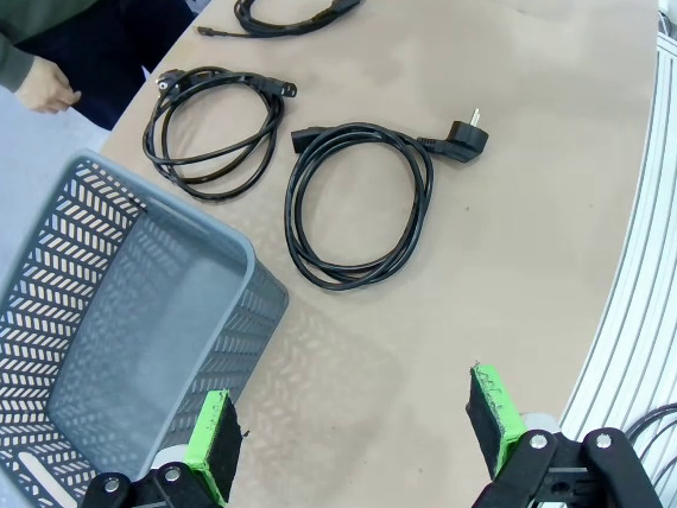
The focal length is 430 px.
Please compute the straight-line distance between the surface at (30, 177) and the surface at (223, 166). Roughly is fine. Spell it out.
one hundred seventy-two centimetres
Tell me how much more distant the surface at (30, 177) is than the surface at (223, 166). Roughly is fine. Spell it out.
one hundred thirteen centimetres
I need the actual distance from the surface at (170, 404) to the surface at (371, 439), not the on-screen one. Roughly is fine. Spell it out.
twenty centimetres
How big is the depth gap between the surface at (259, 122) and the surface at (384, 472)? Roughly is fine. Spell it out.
eleven centimetres
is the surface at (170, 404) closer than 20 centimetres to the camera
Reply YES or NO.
NO
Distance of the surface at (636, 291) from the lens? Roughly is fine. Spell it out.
forty-eight centimetres
